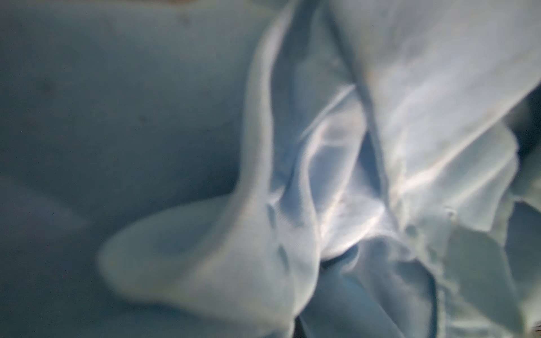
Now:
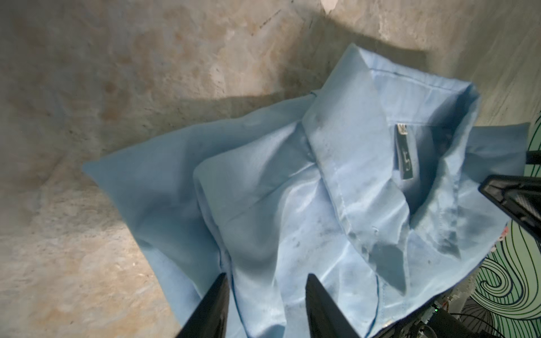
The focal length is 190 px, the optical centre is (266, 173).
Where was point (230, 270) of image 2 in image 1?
moved
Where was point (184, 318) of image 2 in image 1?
out of view
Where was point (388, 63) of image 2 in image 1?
out of view
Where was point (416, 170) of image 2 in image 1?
moved
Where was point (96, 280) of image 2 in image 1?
out of view
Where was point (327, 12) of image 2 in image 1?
out of view
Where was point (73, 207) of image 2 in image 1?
out of view
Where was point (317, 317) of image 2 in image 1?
on the gripper
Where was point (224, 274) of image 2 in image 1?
moved
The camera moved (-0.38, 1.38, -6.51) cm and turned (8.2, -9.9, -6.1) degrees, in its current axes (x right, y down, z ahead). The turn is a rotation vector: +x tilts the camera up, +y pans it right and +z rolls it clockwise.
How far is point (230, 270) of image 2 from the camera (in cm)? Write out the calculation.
Match in image 1: it moved, so can't triangulate
Depth by eye ≈ 9.4 cm
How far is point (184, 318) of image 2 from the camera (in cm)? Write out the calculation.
Match in image 1: out of view, so can't triangulate
Depth by eye ≈ 10.9 cm
